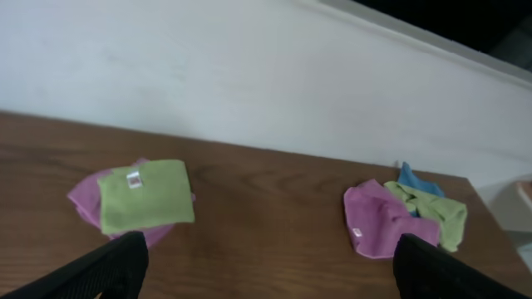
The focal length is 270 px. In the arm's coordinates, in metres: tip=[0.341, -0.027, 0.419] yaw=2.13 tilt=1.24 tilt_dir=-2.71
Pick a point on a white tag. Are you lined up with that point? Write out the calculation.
White tag: pixel (134, 177)
Where the gripper would land, going straight down: below the picture
Error right in the picture: about -0.120 m
Error up in the picture: about 0.246 m
Picture right, in the arm's axes = (cos(yaw), sin(yaw)) = (cos(2.13), sin(2.13)) = (-0.531, 0.848)
Picture up, in the arm's axes = (-sin(yaw), cos(yaw)) = (-0.848, -0.531)
Move = error right * picture right + error up * picture up = -0.120 * (-0.531, 0.848) + 0.246 * (-0.848, -0.531) = (-0.145, -0.232) m
New position = tip + move = (0.341, -0.027) + (-0.145, -0.232) = (0.196, -0.259) m
Distance to move = sqrt((-0.145)^2 + (-0.232)^2) = 0.274 m
Lined up (within 0.02 m)? 0.274 >= 0.02, so no
